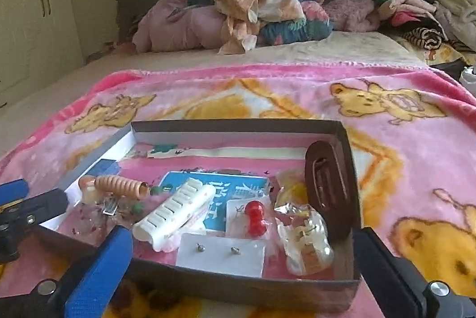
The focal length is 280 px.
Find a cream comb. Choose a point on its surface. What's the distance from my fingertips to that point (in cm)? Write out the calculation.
Where the fingertips would meet: at (245, 229), depth ≈ 12.9 cm
Cream comb: at (174, 214), depth ≈ 20.4 cm
Forward = object depth - fingertip depth = 20.4 - 12.9 = 7.5 cm
Right of the fingertips ≈ -5.4 cm
Down from the fingertips ≈ 1.0 cm
Total distance = sqrt(forward^2 + right^2 + down^2) = sqrt(7.5^2 + (-5.4)^2 + 1.0^2) = 9.3 cm
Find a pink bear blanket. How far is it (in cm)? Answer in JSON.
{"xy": [447, 173], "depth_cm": 25.3}
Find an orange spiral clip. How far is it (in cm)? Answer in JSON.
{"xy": [119, 186], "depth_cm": 24.5}
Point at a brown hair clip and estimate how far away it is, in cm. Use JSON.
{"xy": [328, 186], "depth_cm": 21.8}
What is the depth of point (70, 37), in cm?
232.8
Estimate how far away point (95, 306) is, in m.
0.073
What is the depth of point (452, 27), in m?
1.085
